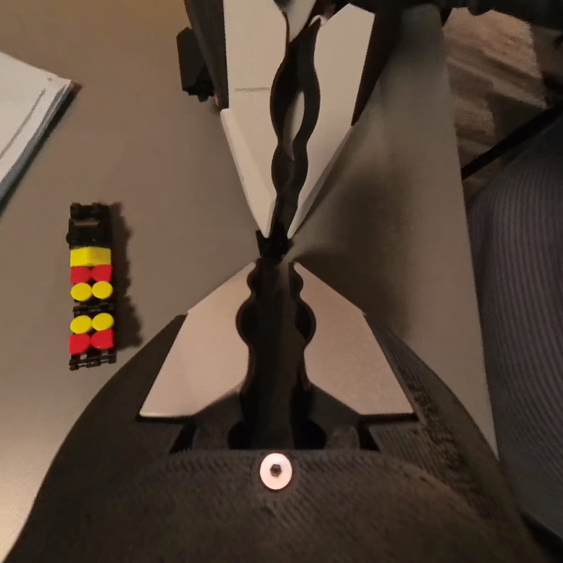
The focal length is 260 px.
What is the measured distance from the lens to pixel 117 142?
150 mm

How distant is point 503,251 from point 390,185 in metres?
0.095

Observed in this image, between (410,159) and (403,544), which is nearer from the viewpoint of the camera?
(403,544)

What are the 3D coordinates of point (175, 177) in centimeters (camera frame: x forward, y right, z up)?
(15.5, -6.2, 6.0)

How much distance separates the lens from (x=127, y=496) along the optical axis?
45 mm

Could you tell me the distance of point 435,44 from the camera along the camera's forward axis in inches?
10.69

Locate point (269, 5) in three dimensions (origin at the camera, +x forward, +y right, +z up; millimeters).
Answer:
(105, -5, 104)

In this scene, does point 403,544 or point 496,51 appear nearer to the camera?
point 403,544

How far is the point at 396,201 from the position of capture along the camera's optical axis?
203 mm

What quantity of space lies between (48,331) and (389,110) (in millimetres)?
277

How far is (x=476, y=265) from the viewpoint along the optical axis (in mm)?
217

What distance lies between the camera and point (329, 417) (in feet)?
0.224

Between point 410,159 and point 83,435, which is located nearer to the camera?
point 83,435

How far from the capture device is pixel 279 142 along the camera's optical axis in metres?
0.126

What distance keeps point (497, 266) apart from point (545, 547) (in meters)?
0.223

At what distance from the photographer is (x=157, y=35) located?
0.176 meters

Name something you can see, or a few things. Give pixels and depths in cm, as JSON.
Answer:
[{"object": "part-built model", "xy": [91, 285], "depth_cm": 12.2}, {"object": "grey worktop", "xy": [168, 168], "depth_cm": 15.5}, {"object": "open instruction booklet", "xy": [2, 120], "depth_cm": 13.2}]

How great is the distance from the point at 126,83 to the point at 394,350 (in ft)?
0.668
